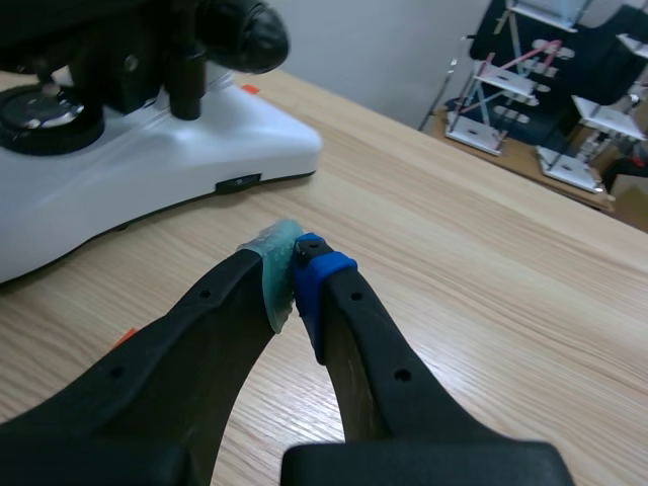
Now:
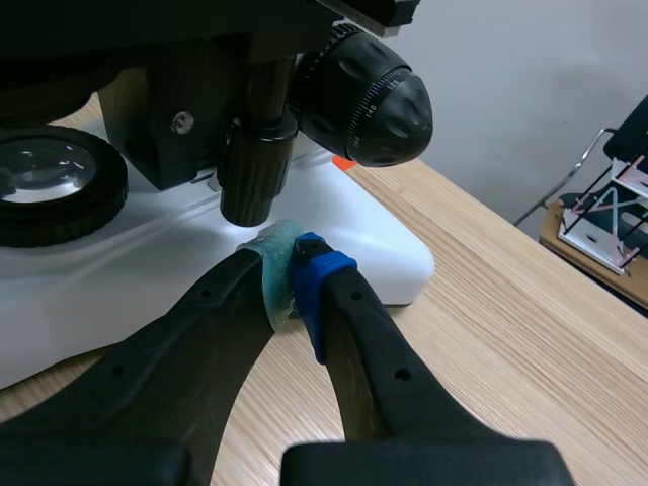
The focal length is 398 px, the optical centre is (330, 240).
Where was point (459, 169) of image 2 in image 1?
[356, 97]
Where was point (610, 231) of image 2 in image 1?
[483, 122]
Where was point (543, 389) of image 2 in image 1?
[412, 209]
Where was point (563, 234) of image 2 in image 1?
[449, 132]
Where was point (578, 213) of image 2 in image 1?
[458, 112]
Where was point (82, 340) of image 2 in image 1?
[102, 219]
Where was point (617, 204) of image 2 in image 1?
[484, 98]
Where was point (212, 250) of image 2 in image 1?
[170, 147]
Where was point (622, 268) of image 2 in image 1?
[498, 150]
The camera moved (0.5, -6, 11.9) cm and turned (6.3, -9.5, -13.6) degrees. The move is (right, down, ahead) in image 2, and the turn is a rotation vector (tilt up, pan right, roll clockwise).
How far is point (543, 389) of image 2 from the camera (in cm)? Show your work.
Same point in image 1: (412, 209)
Lens distortion: small
With the camera's turn undone = (412, 209) rotated by (-6.3, 9.5, 13.6) degrees = (483, 281)
Disparity in y = 281 - 389 = -108 px
Pixels from centre = 281 - 240 = 41 px
Depth = (focal length · move down - pixels from centre · move ahead) / disparity = (398 · (-6) - 41 · 11.9) / (-108) = (-2388 - 487.9) / (-108) = -2875.9 / (-108) = 26.6 cm
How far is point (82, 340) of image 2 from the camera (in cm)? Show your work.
Same point in image 1: (102, 219)
Lens distortion: small
With the camera's turn undone = (102, 219) rotated by (-6.3, 9.5, 13.6) degrees = (189, 221)
Disparity in y = 221 - 340 = -119 px
Pixels from centre = 221 - 240 = -19 px
Depth = (focal length · move down - pixels from centre · move ahead) / disparity = (398 · (-6) - (-19) · 11.9) / (-119) = (-2388 - (-226.1)) / (-119) = -2161.9 / (-119) = 18.2 cm
